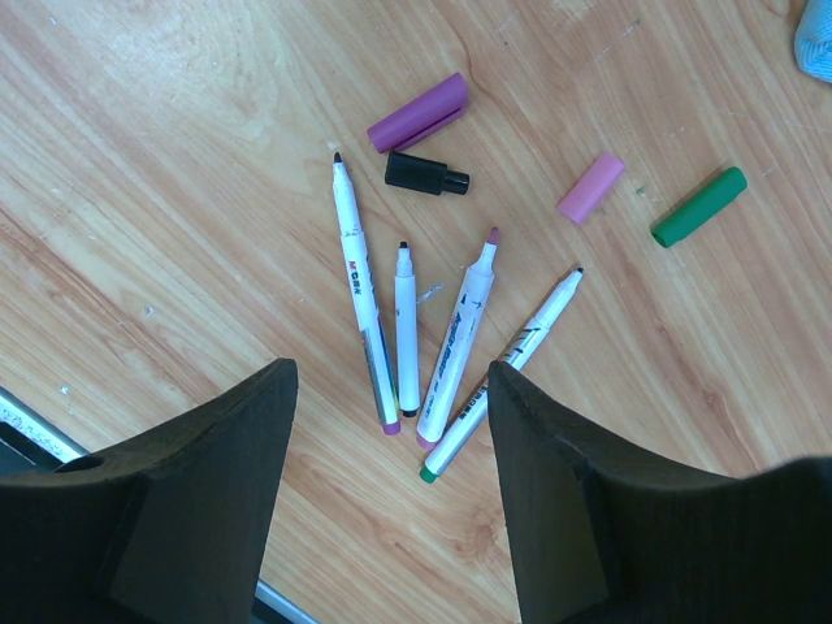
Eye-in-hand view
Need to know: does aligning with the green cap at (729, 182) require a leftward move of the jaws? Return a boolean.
false

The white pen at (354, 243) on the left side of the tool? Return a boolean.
true

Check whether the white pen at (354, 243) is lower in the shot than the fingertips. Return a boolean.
false

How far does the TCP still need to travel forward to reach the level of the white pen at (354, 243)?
roughly 7.6 cm

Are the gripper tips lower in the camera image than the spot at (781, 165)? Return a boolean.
true

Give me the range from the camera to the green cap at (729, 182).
roughly 21.5 cm

